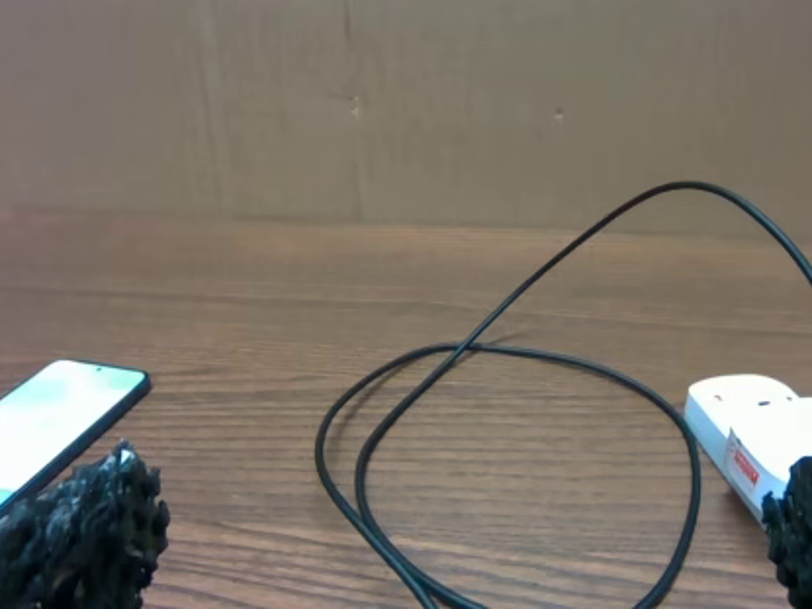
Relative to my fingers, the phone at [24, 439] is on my left.
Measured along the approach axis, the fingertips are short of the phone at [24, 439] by 20.3 centimetres.
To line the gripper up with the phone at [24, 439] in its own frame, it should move 25.4 centimetres left and 16.9 centimetres down.
